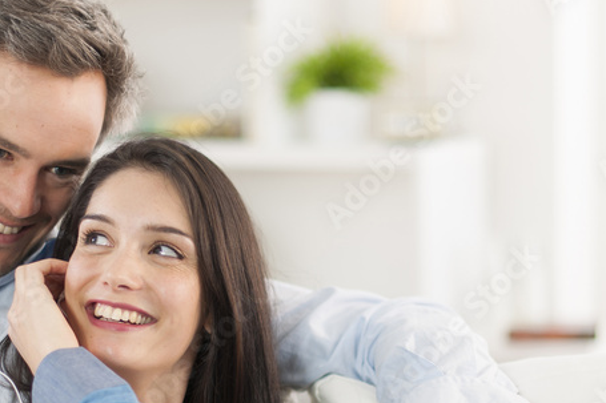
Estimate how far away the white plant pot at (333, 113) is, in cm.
367.2
